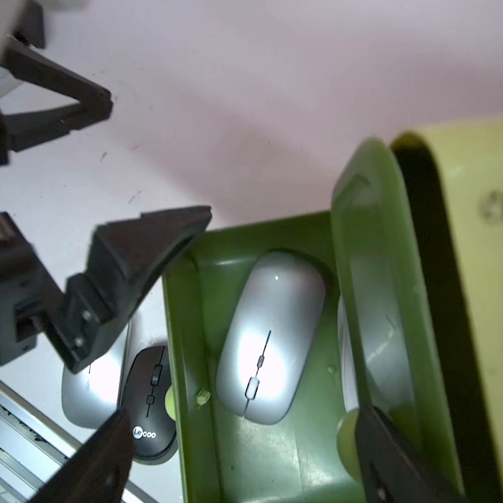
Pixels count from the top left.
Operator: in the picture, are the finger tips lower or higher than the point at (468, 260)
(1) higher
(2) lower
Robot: 2
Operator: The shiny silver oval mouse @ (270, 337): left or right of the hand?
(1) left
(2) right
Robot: 2
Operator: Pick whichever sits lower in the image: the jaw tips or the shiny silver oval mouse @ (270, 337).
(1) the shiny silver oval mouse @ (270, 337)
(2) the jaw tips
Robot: 2
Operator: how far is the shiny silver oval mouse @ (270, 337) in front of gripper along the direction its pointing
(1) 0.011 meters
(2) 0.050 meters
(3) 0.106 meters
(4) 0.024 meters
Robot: 3
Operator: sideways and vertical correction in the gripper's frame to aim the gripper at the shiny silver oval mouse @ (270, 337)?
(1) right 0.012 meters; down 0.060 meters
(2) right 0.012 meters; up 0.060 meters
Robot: 1
